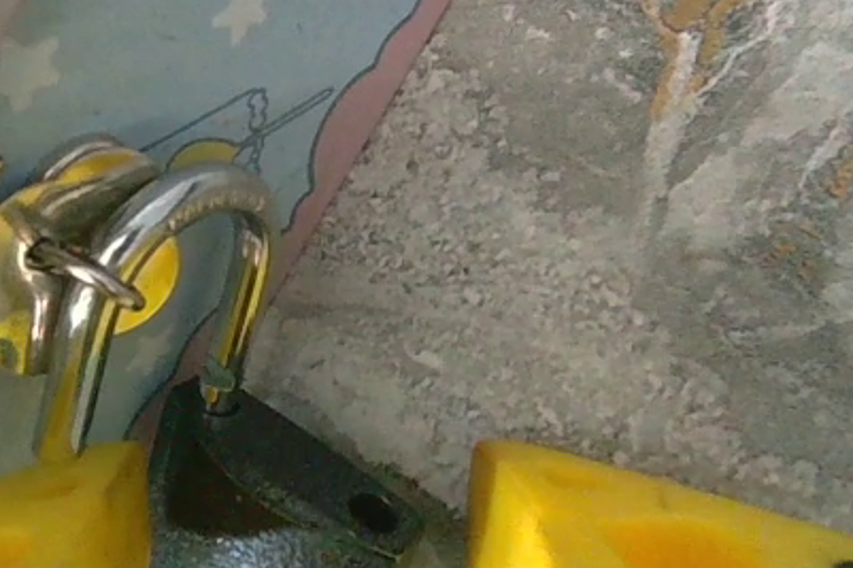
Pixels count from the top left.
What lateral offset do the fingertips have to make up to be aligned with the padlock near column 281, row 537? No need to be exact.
4 mm left

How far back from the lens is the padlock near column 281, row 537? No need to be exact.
87 mm

